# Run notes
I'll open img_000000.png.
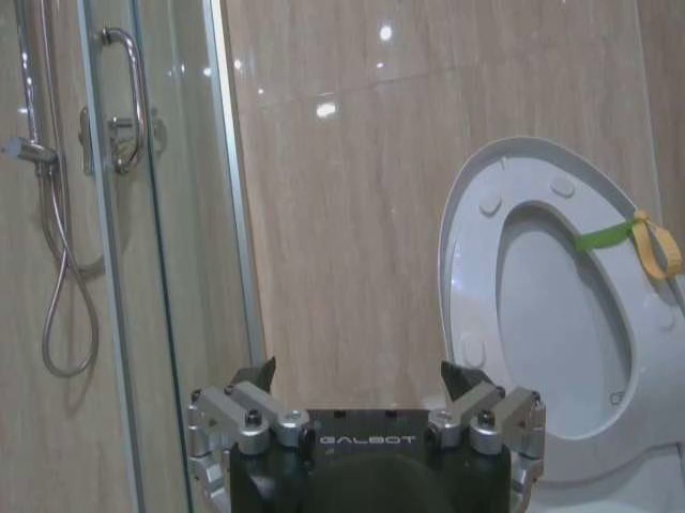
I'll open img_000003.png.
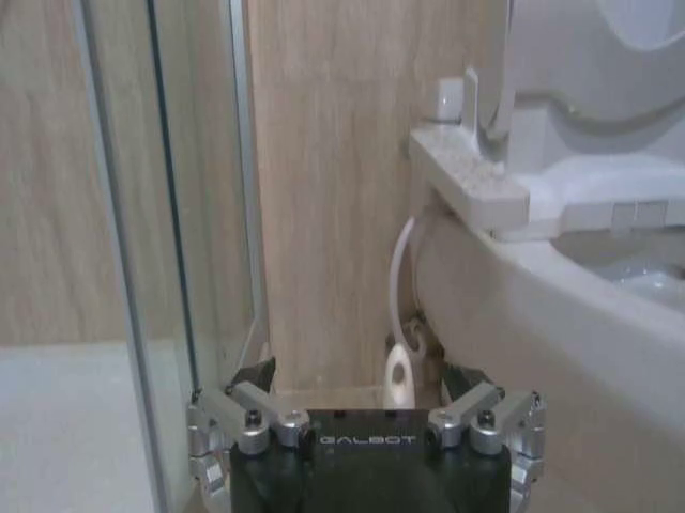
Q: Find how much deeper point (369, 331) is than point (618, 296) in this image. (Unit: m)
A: 0.521
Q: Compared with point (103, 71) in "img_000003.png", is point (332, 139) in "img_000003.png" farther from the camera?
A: Yes.
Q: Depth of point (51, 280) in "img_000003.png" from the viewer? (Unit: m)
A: 0.808
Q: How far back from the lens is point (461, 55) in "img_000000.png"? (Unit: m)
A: 0.931
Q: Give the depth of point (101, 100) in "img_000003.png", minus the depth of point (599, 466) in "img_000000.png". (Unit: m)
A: -0.192
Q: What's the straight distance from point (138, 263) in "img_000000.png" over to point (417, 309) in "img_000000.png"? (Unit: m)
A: 0.639
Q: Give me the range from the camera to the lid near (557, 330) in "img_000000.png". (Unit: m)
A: 0.624
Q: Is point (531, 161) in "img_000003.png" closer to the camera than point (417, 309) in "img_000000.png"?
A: Yes.
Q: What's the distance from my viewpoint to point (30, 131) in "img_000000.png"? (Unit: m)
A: 0.886
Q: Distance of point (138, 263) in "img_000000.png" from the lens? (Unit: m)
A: 0.497
